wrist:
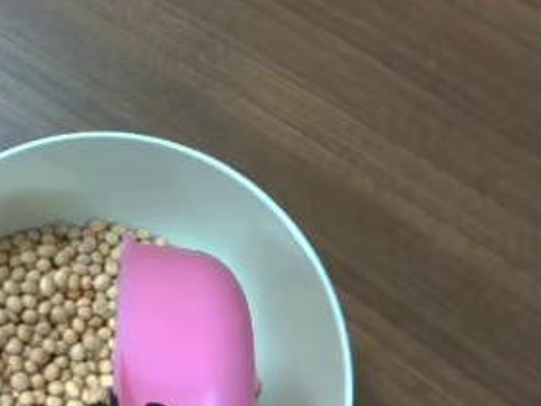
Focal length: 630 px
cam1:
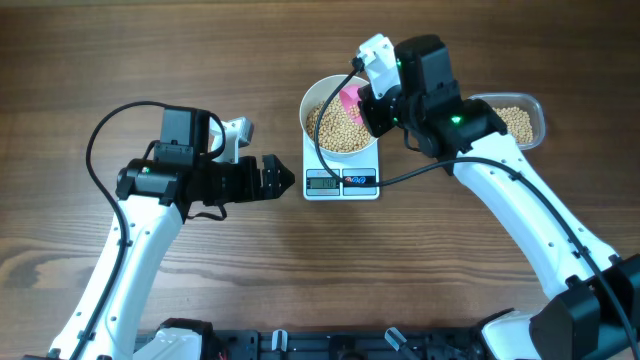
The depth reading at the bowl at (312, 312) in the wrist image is 22.9 centimetres.
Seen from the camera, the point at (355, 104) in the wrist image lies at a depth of 37.9 centimetres.
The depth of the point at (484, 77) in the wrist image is 40.3 centimetres.
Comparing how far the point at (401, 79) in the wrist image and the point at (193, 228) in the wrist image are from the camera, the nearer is the point at (193, 228) in the wrist image.
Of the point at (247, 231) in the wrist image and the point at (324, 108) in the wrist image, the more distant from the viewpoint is the point at (324, 108) in the wrist image.
